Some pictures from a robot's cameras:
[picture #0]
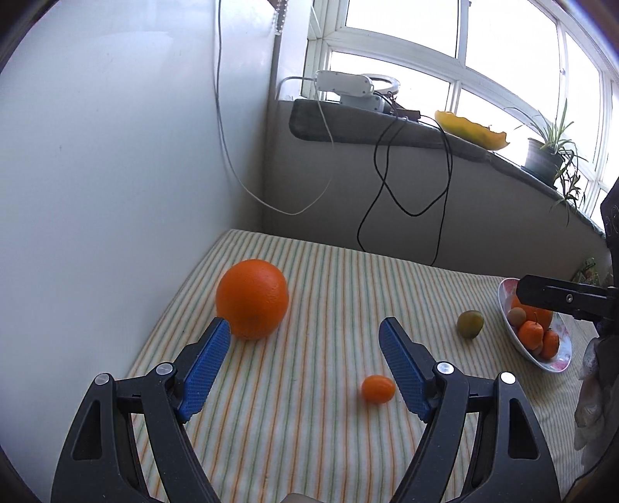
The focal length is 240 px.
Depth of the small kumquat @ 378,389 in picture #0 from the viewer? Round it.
16 centimeters
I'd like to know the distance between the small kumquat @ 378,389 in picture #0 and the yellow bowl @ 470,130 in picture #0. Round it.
55 centimeters
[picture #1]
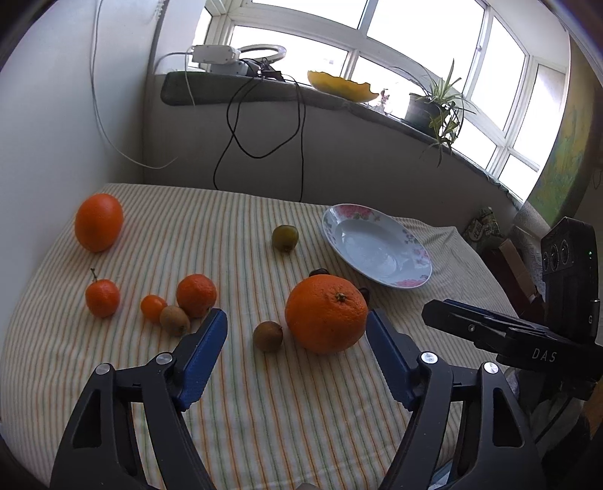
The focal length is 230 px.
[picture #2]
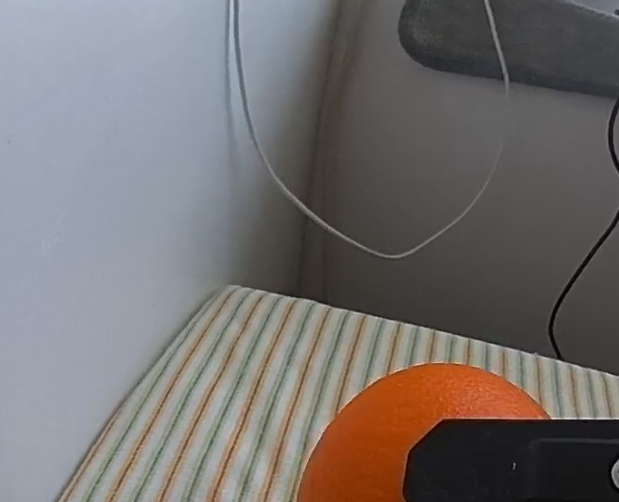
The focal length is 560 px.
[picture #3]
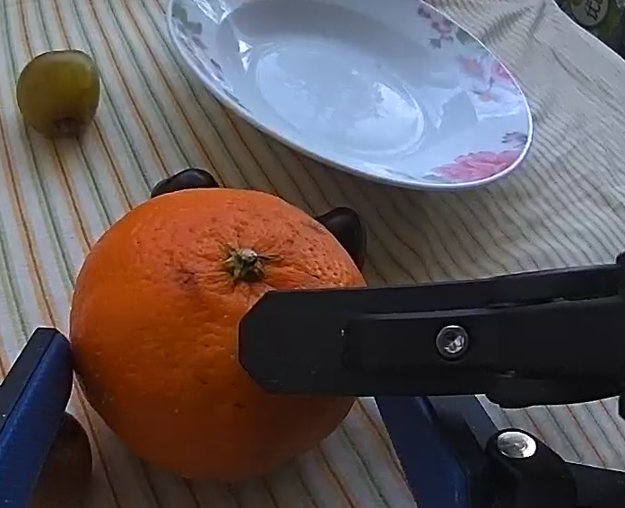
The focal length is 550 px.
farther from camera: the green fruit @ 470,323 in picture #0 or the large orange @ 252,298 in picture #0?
the green fruit
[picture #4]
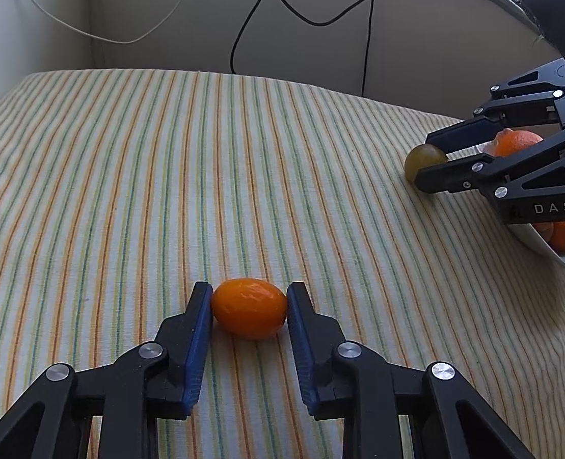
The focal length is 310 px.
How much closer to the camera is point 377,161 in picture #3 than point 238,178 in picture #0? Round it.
13 centimeters
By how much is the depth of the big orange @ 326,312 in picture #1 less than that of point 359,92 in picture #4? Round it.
30 centimeters
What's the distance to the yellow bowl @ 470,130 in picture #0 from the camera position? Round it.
38 centimeters
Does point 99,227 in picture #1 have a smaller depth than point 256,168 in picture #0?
yes
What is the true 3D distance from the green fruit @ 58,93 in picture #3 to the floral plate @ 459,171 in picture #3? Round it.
15 centimeters
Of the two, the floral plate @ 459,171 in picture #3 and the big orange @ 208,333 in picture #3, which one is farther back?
the floral plate
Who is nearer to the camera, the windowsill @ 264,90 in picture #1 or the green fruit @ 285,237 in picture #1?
the green fruit
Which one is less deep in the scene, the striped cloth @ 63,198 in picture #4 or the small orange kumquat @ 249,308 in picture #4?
the small orange kumquat
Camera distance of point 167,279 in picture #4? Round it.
12 centimeters
